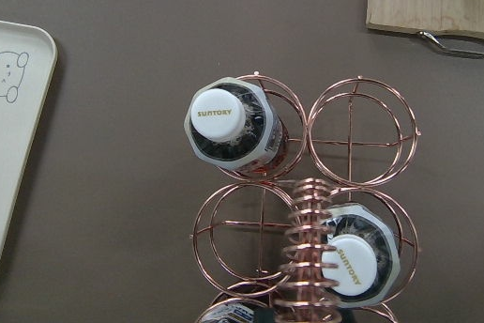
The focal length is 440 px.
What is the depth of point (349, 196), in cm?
47.4
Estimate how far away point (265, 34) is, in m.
0.517
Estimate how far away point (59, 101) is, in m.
0.489
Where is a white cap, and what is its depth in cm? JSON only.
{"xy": [218, 112], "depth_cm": 29.7}
